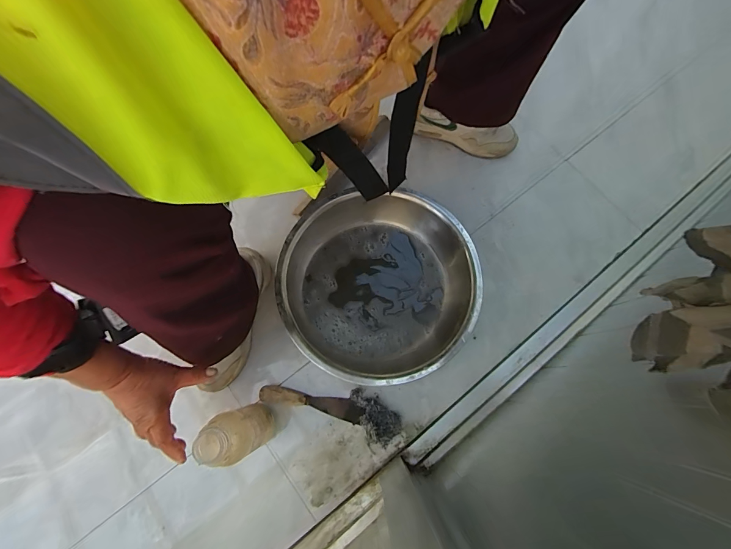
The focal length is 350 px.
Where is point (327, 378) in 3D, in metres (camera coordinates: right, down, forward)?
(-0.065, 0.181, 0.610)

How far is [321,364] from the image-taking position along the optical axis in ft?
1.78

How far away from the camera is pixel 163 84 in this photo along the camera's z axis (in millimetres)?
140

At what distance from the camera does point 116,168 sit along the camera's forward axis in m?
0.14

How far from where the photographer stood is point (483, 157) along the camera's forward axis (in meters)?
0.73

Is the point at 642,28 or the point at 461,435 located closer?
the point at 461,435

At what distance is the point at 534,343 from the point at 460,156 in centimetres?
40.9

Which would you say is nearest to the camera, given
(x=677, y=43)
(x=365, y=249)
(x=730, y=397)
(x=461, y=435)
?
(x=730, y=397)

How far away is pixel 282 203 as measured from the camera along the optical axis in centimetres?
71.3

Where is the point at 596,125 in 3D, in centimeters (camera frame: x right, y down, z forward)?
(51.4, -33.1, 77.5)

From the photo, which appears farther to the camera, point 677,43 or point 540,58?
point 677,43

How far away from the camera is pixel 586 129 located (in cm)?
77.3

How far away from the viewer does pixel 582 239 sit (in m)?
0.71

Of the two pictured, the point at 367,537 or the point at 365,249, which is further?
the point at 365,249

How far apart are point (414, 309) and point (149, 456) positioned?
51.8 cm

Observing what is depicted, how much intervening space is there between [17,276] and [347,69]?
289mm

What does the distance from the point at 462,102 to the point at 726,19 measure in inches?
36.65

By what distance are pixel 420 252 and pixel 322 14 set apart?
1.748 feet

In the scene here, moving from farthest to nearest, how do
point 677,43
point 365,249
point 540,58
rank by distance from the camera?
point 677,43 → point 365,249 → point 540,58

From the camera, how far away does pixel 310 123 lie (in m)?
0.20

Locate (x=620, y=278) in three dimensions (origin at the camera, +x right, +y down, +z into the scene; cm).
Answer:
(48.8, 0.7, 66.8)

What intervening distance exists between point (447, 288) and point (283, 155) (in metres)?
0.48

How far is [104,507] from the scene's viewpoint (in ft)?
1.78
